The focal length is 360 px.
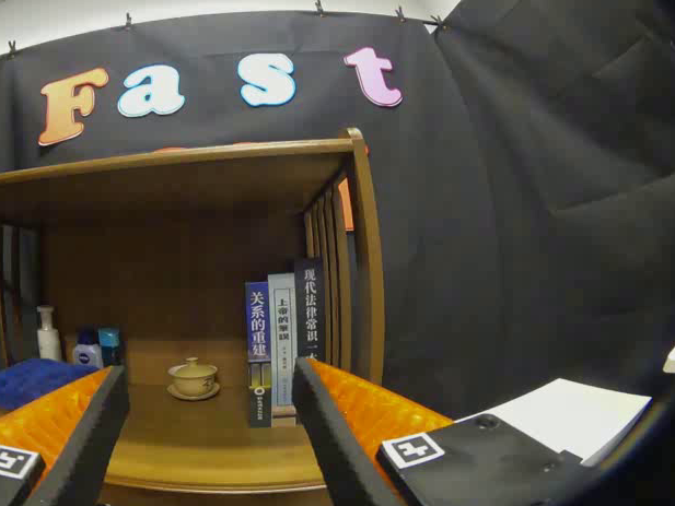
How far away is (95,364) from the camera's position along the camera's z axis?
1.734 ft

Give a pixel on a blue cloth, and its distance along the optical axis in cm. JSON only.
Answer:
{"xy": [34, 383], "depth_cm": 40.3}

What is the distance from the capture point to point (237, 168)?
369mm

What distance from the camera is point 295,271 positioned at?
0.464m

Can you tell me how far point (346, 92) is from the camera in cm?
120.1

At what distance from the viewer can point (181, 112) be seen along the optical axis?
1126mm

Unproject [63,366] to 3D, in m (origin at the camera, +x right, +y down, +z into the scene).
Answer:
(-0.477, 0.265, 0.493)

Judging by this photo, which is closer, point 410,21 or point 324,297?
point 324,297

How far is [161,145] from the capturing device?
110.9cm

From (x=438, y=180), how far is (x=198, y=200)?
936 millimetres

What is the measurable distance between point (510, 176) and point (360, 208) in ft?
3.665

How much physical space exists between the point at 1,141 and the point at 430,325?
1.914m

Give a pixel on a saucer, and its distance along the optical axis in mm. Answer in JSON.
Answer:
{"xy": [194, 393], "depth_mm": 534}

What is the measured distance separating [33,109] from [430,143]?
65.24 inches

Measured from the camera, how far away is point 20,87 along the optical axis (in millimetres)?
986

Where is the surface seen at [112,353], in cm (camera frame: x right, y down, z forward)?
(-40.0, 23.1, 55.1)

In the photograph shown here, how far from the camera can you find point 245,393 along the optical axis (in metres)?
0.617

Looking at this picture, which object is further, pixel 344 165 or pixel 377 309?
pixel 344 165

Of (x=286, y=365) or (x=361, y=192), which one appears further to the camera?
(x=286, y=365)
